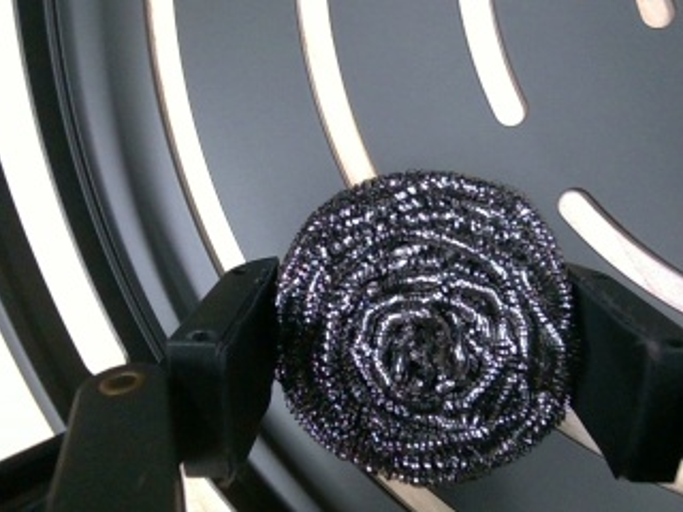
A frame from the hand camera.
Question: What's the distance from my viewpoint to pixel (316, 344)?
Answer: roughly 7.1 cm

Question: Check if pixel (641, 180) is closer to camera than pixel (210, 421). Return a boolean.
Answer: false

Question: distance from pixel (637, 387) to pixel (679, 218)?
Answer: roughly 6.9 cm

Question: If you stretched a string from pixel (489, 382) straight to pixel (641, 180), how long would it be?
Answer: roughly 7.8 cm

